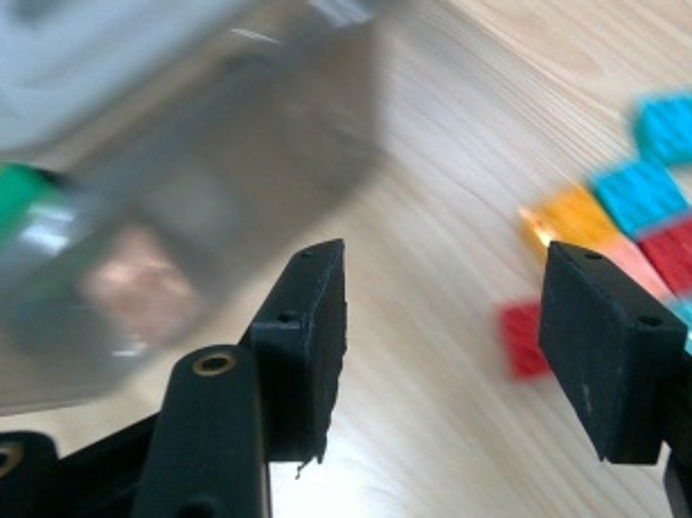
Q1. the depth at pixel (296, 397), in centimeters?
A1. Approximately 7.5 centimeters.

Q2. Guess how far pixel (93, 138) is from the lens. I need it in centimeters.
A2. 28.0 centimeters from the camera.

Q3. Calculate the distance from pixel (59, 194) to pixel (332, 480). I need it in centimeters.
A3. Just about 16.8 centimeters.

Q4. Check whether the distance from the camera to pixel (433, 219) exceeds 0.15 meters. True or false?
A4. True

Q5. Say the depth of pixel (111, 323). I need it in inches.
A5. Approximately 9.7 inches.

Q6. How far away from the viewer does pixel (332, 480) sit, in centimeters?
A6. Close to 20.9 centimeters.

